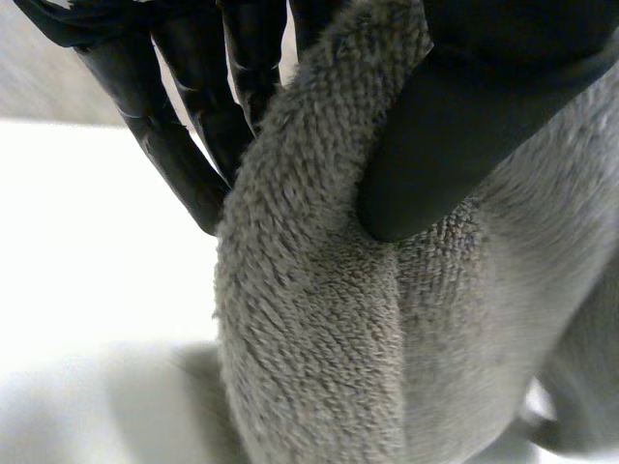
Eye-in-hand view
Find which of point (x=114, y=112) and point (x=20, y=59) lies farther from the camera.
[A] point (x=114, y=112) [B] point (x=20, y=59)
A
How far does point (x=63, y=73) lie from the point of view of this shot?
[A] 55cm [B] 28cm
A
How far does the camera sit from point (x=73, y=90)?
[A] 57cm [B] 30cm
A
I'd like the distance from the camera to point (x=44, y=51).
[A] 26cm [B] 53cm [C] 13cm
B
How far does point (x=51, y=57) lie from the point of view of this shot?
[A] 54cm [B] 25cm
A
Tell me the distance from the viewpoint to point (x=43, y=87).
[A] 109cm [B] 216cm [C] 27cm [D] 55cm
D
Q: distance between point (x=20, y=59) and point (x=51, y=57)?
[A] 6cm [B] 1cm [C] 4cm [D] 2cm
C
